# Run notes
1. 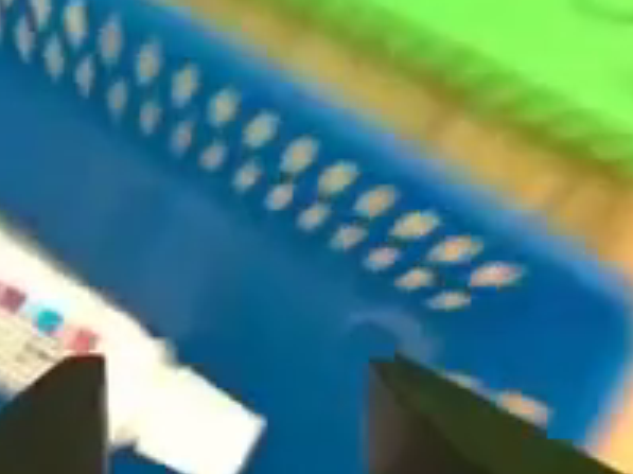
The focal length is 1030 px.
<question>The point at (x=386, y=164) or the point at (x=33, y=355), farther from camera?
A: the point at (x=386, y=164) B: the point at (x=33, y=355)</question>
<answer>B</answer>
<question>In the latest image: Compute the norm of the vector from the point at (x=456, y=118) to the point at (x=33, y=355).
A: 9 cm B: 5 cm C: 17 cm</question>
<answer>A</answer>
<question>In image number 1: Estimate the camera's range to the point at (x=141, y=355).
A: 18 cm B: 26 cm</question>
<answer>A</answer>
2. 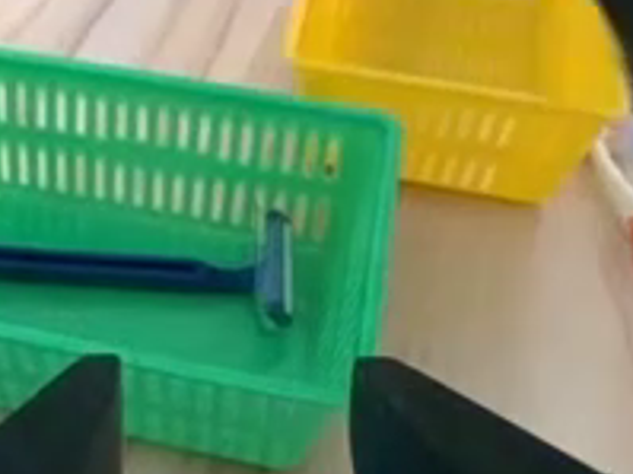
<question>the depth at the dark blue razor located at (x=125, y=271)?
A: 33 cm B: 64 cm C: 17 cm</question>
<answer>A</answer>
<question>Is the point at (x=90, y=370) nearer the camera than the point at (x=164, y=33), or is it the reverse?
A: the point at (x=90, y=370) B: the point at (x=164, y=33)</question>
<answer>A</answer>
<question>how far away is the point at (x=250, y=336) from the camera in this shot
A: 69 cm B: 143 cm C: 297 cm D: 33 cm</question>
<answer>D</answer>
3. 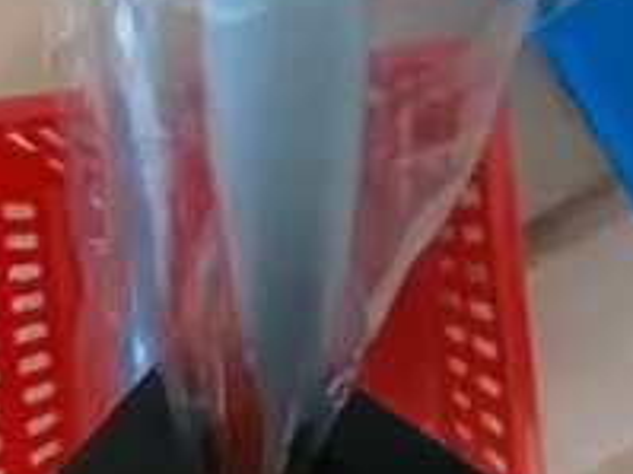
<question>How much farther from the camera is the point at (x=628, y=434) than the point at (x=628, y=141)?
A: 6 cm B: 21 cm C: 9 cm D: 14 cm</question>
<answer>A</answer>
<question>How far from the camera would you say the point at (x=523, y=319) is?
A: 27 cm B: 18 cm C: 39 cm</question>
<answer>B</answer>
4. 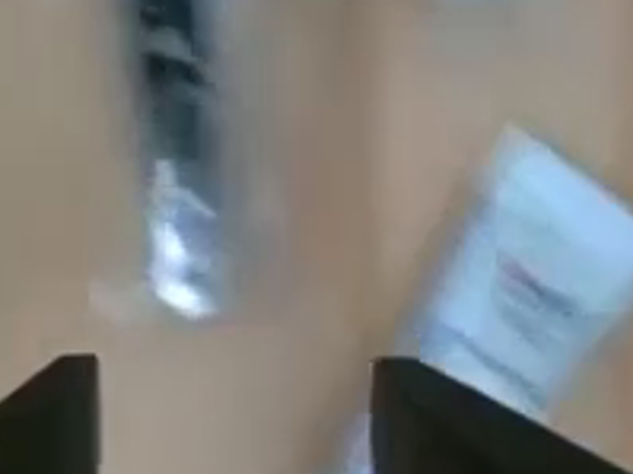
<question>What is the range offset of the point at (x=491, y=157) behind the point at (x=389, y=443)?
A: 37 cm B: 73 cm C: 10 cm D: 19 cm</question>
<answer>C</answer>
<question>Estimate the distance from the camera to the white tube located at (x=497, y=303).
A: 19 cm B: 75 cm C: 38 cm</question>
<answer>A</answer>
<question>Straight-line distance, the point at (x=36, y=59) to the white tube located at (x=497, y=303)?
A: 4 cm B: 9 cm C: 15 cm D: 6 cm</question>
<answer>B</answer>
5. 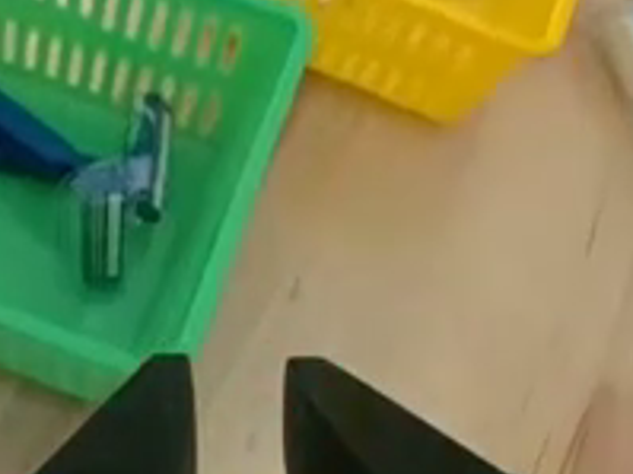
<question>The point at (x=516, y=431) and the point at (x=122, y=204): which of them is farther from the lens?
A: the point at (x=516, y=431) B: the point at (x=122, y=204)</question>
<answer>A</answer>
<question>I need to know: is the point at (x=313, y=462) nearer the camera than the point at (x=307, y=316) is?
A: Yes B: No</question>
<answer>A</answer>
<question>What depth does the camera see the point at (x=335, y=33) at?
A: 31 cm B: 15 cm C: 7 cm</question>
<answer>A</answer>
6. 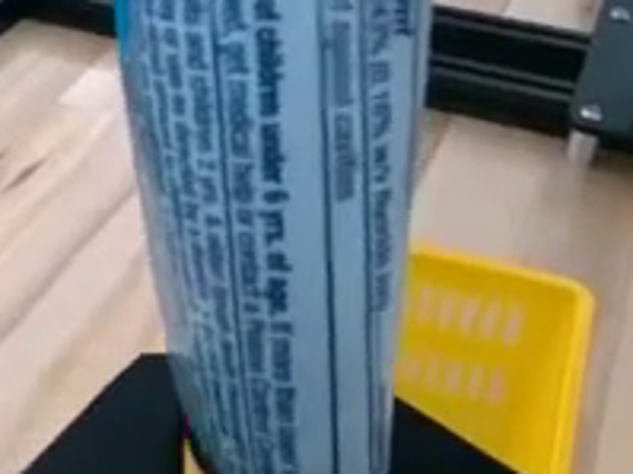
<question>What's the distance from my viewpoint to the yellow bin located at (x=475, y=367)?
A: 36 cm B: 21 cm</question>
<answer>A</answer>
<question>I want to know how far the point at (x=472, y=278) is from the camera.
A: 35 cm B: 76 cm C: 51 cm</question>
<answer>A</answer>
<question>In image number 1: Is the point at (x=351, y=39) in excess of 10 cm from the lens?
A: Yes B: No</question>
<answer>A</answer>
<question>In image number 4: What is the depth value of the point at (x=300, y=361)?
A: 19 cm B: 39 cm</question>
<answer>A</answer>
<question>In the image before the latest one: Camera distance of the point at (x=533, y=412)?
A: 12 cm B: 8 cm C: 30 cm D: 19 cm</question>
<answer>C</answer>
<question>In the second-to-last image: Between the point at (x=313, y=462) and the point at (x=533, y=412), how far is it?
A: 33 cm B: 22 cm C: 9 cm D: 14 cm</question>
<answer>B</answer>
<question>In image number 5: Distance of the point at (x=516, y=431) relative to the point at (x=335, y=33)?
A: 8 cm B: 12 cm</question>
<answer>B</answer>
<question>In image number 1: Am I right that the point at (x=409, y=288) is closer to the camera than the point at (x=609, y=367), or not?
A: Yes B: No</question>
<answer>B</answer>
